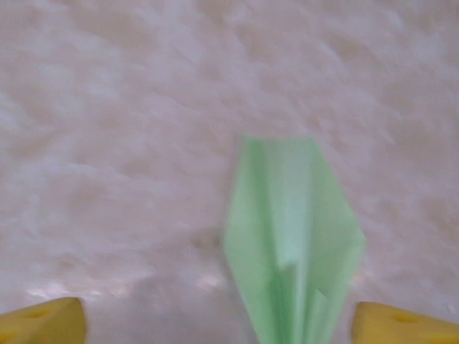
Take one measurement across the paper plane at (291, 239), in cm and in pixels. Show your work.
True span ≈ 16.7 cm
Endpoints: (251, 138), (331, 338)
Apparent span = sqrt((331 - 251)^2 + (338 - 138)^2) = 215 px
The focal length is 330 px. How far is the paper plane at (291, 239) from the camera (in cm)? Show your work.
Distance = focal length * true span / apparent span = 330 * 16.7 / 215 = 25.6 cm
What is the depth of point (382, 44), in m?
0.310
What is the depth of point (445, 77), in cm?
30.9
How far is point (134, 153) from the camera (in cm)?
25.6
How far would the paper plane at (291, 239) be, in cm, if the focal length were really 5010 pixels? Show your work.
Distance = focal length * true span / apparent span = 5010 * 16.7 / 215 = 389.1 cm
